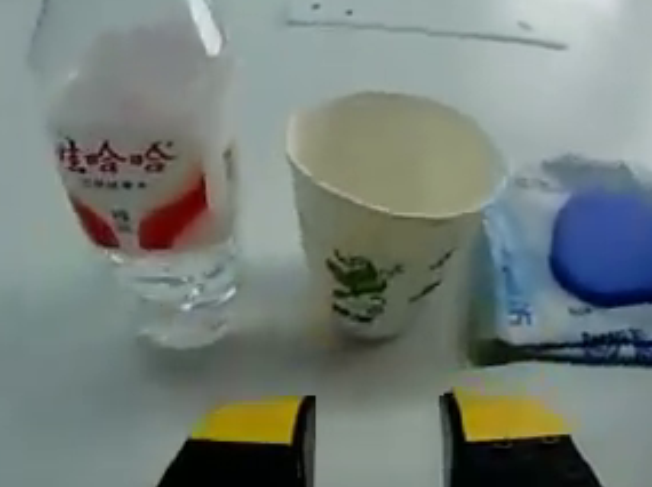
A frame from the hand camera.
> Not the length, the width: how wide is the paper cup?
6.3 cm
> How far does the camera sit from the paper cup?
17.0 cm
